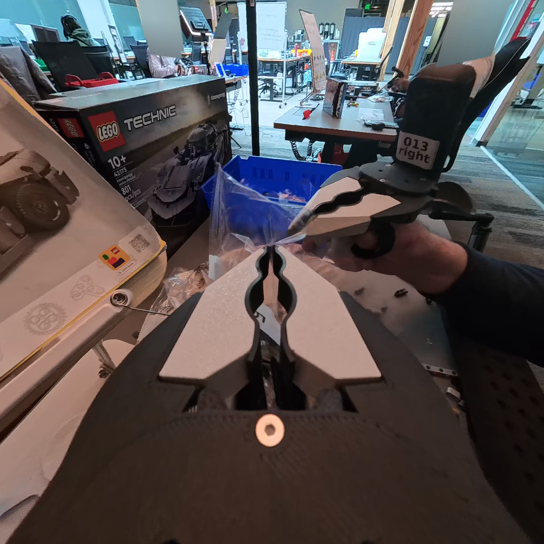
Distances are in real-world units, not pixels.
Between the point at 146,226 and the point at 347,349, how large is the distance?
192mm

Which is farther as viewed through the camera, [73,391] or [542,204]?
[542,204]

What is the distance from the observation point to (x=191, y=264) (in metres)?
0.458

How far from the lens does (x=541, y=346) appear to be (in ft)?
0.954

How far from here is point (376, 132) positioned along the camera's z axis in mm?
1351

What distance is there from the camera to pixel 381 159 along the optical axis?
102.83 inches

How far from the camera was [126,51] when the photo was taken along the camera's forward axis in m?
3.521

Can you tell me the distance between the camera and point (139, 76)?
3118 mm

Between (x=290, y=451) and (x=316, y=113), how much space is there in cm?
205.0

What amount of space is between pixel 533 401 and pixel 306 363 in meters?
0.383

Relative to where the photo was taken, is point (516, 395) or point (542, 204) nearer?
point (516, 395)

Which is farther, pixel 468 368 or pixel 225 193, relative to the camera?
pixel 468 368

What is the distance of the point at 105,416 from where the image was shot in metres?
0.055

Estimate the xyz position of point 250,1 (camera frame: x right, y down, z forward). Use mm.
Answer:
(-95, -1216, 1027)

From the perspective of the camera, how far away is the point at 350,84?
92.97 inches

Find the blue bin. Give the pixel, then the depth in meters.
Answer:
(273, 179), 0.626 meters

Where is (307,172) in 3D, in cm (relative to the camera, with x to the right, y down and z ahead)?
(9.2, -25.8, 59.4)

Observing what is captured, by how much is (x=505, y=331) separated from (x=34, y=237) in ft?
1.655
